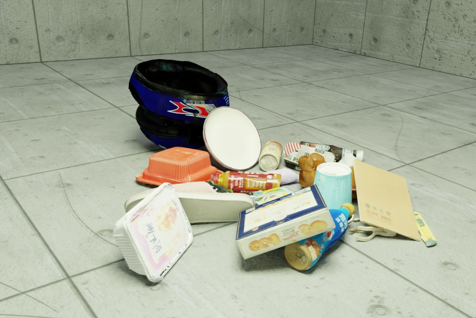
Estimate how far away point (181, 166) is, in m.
1.179
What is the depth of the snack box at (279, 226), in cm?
93.5
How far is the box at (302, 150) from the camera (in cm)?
132.2
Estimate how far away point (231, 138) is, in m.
1.317
